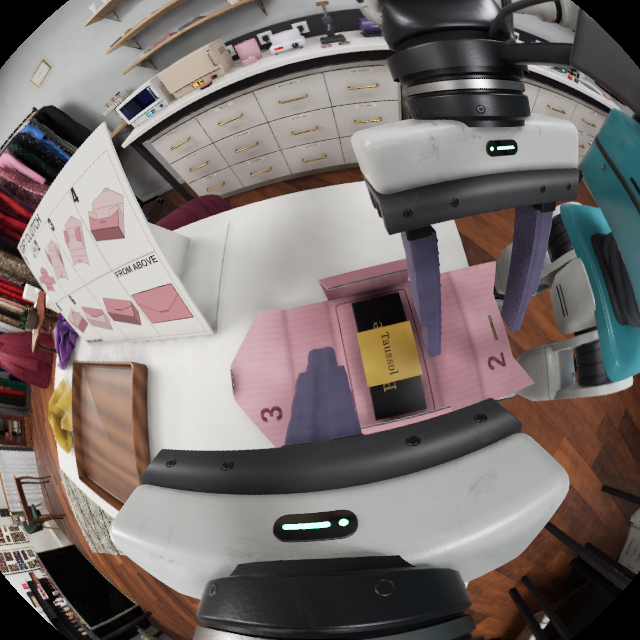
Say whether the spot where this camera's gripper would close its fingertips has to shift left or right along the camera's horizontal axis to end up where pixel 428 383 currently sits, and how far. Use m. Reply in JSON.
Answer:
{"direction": "right", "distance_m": 0.114}

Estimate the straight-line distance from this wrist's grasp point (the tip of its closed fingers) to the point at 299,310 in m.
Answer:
0.103

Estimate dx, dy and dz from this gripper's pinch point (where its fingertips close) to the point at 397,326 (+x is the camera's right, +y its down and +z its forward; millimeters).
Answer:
(75, -28, 33)

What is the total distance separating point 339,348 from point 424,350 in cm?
9.6

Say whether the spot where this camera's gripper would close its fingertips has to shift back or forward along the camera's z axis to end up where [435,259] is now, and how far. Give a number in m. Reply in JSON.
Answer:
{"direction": "back", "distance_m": 0.078}

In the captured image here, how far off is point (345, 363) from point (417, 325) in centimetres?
9.2

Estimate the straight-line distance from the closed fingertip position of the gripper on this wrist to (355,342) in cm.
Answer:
7.7

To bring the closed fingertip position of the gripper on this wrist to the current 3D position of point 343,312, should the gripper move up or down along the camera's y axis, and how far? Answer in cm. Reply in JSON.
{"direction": "up", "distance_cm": 4.3}

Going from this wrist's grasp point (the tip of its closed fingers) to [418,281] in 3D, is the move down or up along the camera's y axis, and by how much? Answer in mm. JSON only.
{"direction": "up", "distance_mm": 58}

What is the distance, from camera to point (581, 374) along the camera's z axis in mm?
264

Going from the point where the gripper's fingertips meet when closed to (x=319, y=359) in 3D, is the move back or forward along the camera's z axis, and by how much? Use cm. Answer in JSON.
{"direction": "back", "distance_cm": 2.8}

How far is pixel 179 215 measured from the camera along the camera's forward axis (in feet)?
1.935

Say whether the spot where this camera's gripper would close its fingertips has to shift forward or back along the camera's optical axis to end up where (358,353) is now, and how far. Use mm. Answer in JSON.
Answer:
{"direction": "forward", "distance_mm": 63}

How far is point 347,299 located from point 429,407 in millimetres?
155

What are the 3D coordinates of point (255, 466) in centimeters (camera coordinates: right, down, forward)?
(-2.0, 4.5, 6.4)

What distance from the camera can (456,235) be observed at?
278 mm

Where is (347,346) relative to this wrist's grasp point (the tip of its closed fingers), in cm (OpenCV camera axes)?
(2.8, -0.5, 6.8)

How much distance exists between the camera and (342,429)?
92mm

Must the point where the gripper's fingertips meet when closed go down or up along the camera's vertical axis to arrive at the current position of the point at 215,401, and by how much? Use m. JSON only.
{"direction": "down", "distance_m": 0.074}

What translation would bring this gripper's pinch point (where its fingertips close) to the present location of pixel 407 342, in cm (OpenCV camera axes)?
(8.4, -1.2, 2.6)
